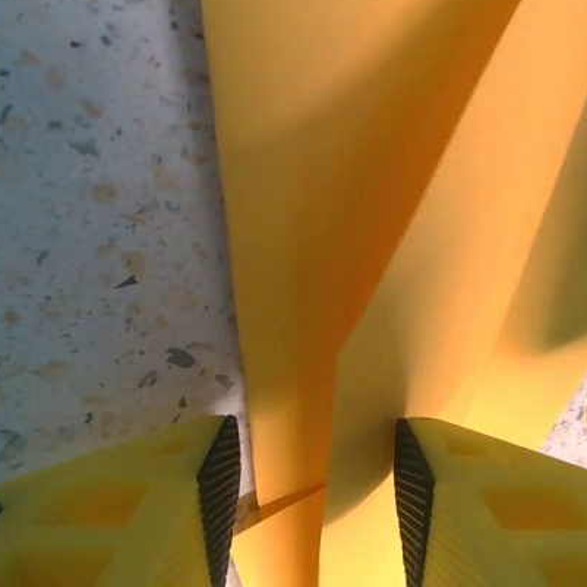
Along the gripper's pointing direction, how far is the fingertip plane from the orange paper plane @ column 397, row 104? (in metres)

0.030 metres.

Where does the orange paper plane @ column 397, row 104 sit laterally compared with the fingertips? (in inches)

Right: 0.5 inches.

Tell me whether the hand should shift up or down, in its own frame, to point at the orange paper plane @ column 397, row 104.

Up.

